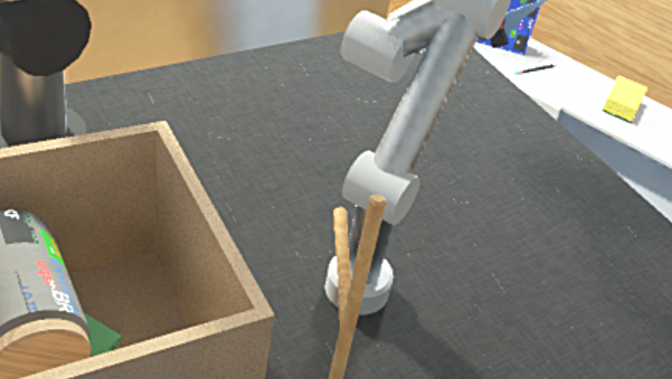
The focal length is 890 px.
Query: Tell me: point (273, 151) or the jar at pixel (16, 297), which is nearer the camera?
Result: jar at pixel (16, 297)
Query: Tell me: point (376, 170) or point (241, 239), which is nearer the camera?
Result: point (376, 170)
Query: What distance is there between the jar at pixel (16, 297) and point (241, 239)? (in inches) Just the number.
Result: 12.7
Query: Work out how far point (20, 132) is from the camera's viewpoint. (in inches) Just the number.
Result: 39.7
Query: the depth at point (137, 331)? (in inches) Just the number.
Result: 35.4
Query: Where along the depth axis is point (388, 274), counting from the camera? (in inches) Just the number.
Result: 37.7
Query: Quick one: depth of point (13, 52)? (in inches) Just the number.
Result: 35.6
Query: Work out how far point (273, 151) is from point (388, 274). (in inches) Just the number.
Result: 10.4
